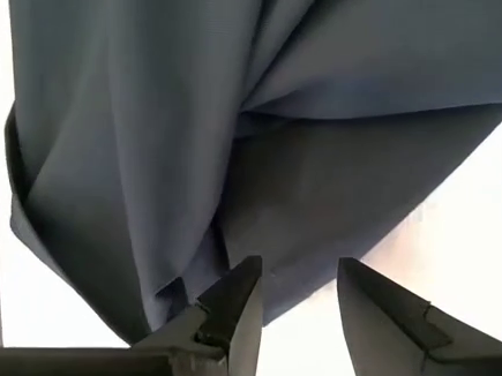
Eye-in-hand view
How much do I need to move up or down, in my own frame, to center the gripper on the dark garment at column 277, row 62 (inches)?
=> up by 2.3 inches
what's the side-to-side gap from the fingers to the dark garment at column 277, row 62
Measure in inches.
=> left by 0.2 inches
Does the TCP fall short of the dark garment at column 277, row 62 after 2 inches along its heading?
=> no
